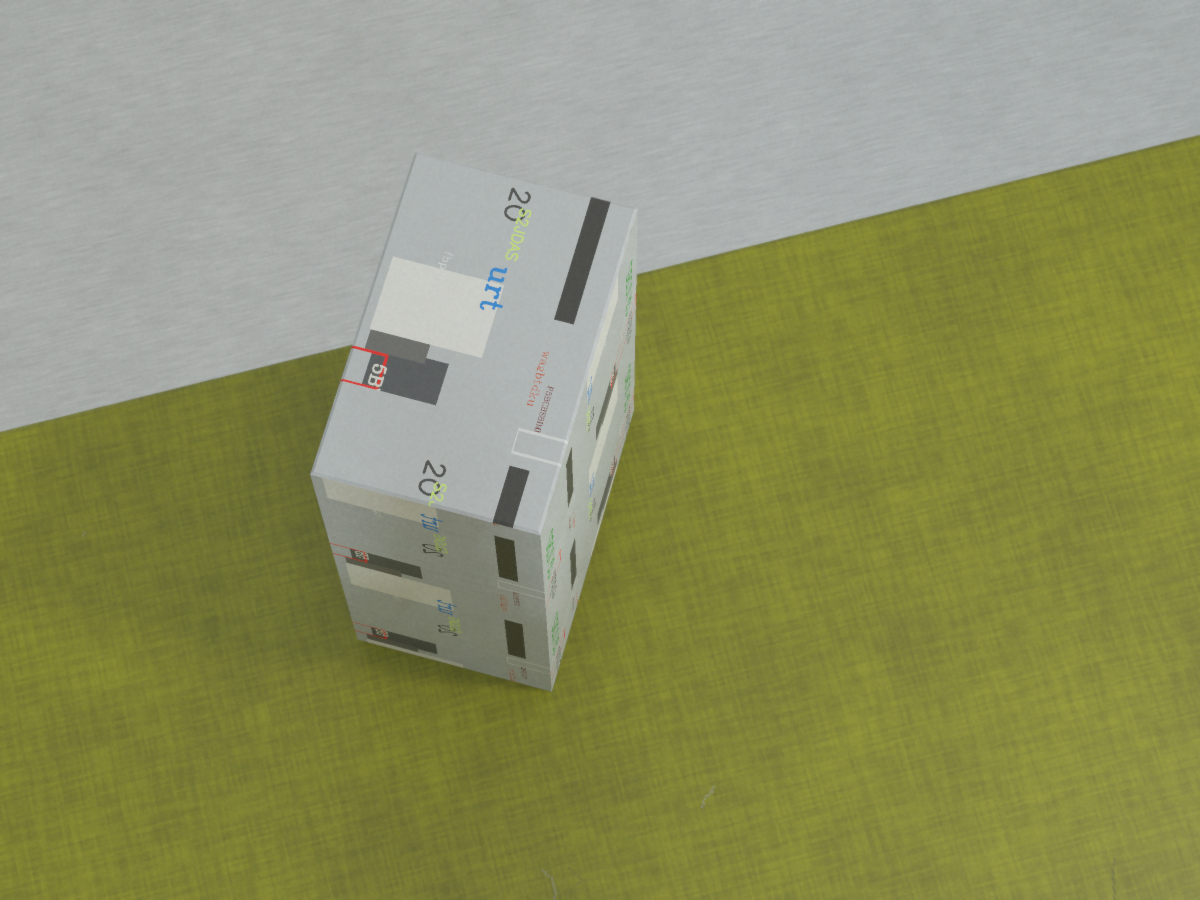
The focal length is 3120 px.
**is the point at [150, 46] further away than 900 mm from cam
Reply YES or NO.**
YES

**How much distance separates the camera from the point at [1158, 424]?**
951 mm

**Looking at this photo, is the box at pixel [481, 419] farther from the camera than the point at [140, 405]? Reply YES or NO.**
NO

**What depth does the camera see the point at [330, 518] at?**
816 mm

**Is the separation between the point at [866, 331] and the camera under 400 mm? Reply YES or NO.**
NO

